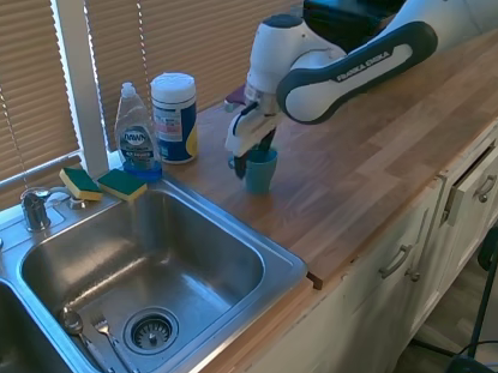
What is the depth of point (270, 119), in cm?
97.2
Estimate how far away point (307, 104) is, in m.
0.77
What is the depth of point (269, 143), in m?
1.05
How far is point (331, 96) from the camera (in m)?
0.76
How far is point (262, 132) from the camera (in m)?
0.97
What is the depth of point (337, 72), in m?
0.73
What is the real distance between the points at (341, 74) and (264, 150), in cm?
36.6
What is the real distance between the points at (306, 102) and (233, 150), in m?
0.21
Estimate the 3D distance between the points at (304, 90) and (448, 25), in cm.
22.1
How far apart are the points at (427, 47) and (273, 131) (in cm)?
41.1
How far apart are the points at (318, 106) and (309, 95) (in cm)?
2.4
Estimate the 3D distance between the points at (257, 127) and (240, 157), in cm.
7.8
